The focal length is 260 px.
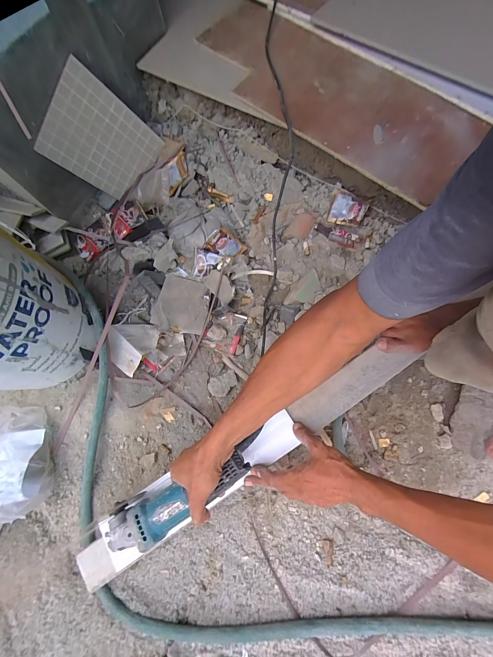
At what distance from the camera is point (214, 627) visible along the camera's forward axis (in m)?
0.45

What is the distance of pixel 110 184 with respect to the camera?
2.248 ft

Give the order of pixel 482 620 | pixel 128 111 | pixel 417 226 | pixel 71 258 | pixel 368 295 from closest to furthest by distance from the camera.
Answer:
1. pixel 417 226
2. pixel 368 295
3. pixel 482 620
4. pixel 128 111
5. pixel 71 258

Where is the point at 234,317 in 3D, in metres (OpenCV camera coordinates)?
(-0.030, -0.028, 0.660)

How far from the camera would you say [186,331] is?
65.1 centimetres

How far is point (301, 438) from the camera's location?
471 mm

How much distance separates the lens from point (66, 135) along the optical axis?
585 millimetres

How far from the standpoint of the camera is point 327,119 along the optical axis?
1.831ft

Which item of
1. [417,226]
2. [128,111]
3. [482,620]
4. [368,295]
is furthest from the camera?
[128,111]

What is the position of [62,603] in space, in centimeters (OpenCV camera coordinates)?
(-34.6, 51.8, 49.7)

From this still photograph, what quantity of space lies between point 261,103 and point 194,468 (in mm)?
732

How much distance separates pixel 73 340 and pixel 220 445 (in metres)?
0.39

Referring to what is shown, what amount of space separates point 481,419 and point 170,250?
2.447 ft

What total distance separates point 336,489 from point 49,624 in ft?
1.94

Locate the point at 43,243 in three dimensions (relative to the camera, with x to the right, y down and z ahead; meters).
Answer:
(-0.548, -0.230, 0.713)

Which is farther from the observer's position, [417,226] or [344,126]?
[344,126]

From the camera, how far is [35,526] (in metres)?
0.56

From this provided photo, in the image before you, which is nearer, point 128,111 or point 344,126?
point 344,126

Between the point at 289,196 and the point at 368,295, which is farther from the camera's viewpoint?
the point at 289,196

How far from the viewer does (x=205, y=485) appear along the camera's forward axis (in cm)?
38.3

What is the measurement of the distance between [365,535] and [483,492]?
26.2 cm

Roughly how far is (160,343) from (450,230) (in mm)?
577

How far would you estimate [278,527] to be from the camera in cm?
51.6
